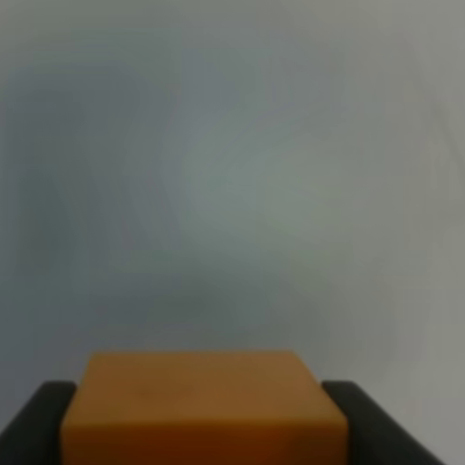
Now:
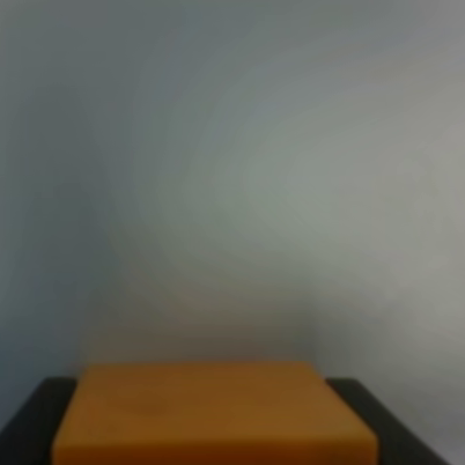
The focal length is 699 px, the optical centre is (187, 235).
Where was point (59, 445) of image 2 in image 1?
on the gripper
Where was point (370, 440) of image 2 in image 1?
on the gripper
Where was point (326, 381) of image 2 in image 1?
on the gripper
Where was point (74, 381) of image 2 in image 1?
on the gripper
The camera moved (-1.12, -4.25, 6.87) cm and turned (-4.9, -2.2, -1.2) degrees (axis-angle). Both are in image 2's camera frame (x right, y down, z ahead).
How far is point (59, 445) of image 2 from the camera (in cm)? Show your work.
Same point in image 1: it moves with the camera, so can't triangulate
Depth by eye ≈ 8.9 cm
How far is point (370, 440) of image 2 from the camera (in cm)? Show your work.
Same point in image 1: it moves with the camera, so can't triangulate
Depth by eye ≈ 9.6 cm
